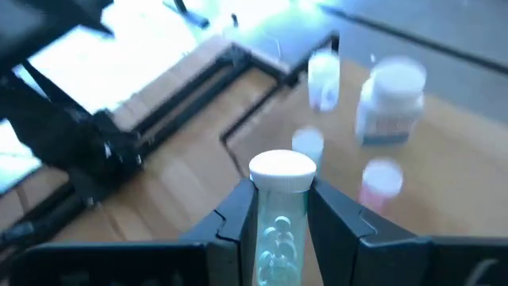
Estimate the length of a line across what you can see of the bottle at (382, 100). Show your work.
Physical span ≈ 5.0 cm
Edges: (361, 98), (423, 105)
Span in pixels = sqrt((423 - 361)^2 + (105 - 98)^2) = 62 px
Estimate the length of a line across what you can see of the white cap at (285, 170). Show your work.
Physical span ≈ 2.5 cm
Edges: (250, 170), (315, 170)
Span in pixels = 315 - 250 = 65 px
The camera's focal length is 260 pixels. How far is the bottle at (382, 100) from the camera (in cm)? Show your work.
Depth = focal length * physical span / span in pixels = 260 * 5.0 / 62 = 21.0 cm
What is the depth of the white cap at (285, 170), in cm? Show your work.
Depth = focal length * physical span / span in pixels = 260 * 2.5 / 65 = 10.0 cm
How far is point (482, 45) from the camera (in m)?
1.509
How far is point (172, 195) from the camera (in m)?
0.446
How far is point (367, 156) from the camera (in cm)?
26.1
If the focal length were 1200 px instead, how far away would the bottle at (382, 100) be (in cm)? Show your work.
Depth = focal length * physical span / span in pixels = 1200 * 5.0 / 62 = 96.8 cm
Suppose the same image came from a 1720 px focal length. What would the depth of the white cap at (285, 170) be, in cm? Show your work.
Depth = focal length * physical span / span in pixels = 1720 * 2.5 / 65 = 66.2 cm
